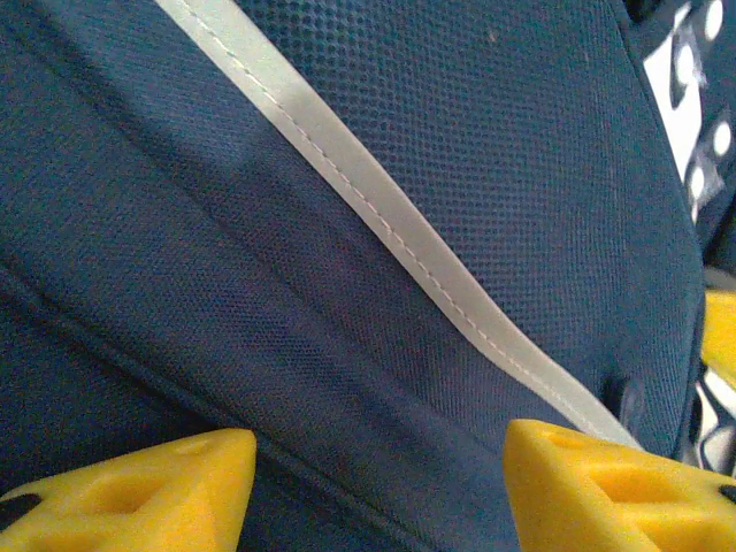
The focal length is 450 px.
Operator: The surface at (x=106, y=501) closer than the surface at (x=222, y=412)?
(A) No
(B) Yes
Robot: B
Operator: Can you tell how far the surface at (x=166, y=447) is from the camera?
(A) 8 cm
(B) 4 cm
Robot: A
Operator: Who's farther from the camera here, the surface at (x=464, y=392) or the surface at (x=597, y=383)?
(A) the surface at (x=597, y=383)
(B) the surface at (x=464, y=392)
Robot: A
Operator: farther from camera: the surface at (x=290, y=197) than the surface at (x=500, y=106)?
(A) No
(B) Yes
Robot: A
